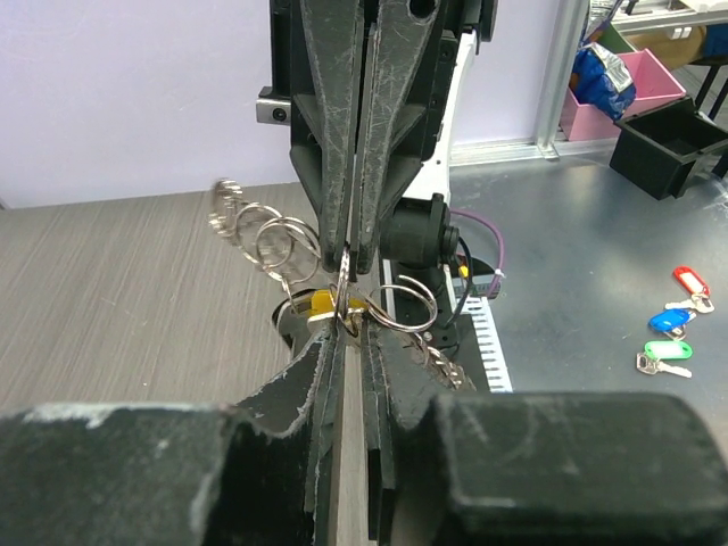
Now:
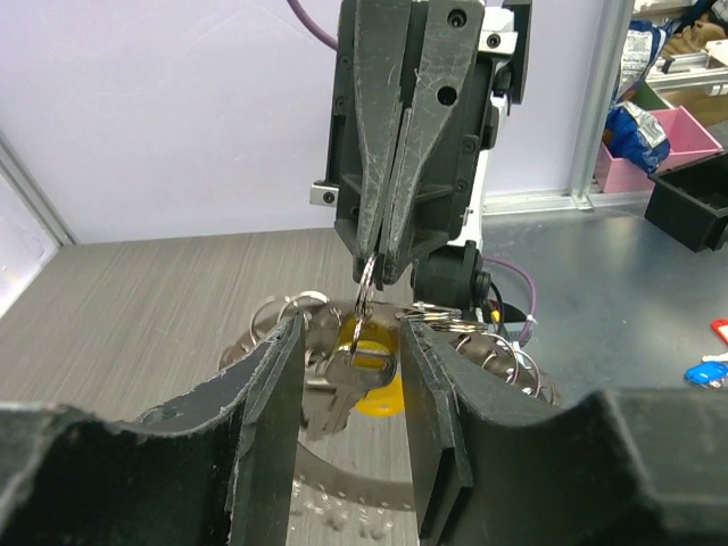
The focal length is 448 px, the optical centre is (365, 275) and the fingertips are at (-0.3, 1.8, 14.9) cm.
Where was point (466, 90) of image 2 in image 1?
[444, 0]
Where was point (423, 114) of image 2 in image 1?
[392, 37]
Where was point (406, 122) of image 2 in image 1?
[371, 53]
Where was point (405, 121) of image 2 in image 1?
[370, 52]
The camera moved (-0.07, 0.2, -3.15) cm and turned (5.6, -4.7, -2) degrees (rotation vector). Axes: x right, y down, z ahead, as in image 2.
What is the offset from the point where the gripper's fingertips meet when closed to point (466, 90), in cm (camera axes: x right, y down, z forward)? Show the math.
In image 1: (444, 0)
Lens distortion: small
Corrected for the turn = (444, 0) rotated by (-5.6, 4.7, 2) degrees = (486, 56)
Shift in y = 56 - 90 = -34 px
Pixels from centre = 56 - 275 = -219 px
Depth = (focal length · move down - pixels from centre · move ahead) / shift = (448 · 0.2 - (-219) · (-3.15)) / (-34) = (89.6 - 689.85) / (-34) = -600.25 / (-34) = 17.7 cm
Right of the camera = (x - centre x) · depth / focal length = (466 - 365) · 17.7 / 448 = 4.0 cm
Down from the camera = (y - centre y) · depth / focal length = (90 - 275) · 17.7 / 448 = -7.3 cm
Offset = (right, down, depth) - fingertips = (4.0, -7.3, 17.7) - (-0.3, 1.8, 14.9) = (4.3, -9.1, 2.8) cm
Between the fingers? no
